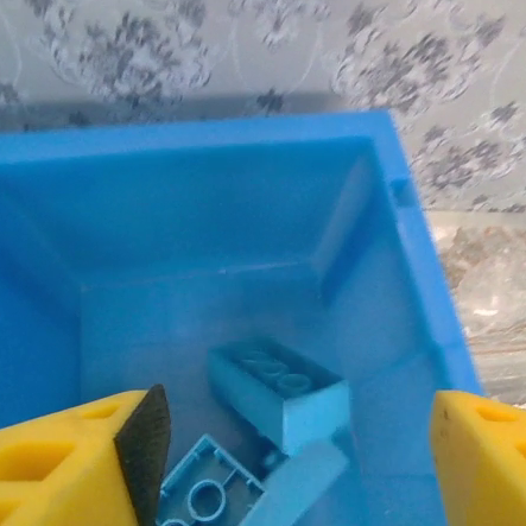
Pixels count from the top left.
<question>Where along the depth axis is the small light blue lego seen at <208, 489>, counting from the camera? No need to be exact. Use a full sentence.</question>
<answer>Looking through the camera, the small light blue lego seen at <208, 489> is about 0.19 metres away.</answer>
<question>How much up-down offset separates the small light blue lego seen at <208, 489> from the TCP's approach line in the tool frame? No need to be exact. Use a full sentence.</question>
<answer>Viewed through the wrist-mounted camera, the small light blue lego seen at <208, 489> is displaced vertically from the gripper's boresight by 0.10 metres down.</answer>
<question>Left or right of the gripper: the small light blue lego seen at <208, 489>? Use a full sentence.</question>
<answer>Compared with the jaws, the small light blue lego seen at <208, 489> is off to the left.</answer>
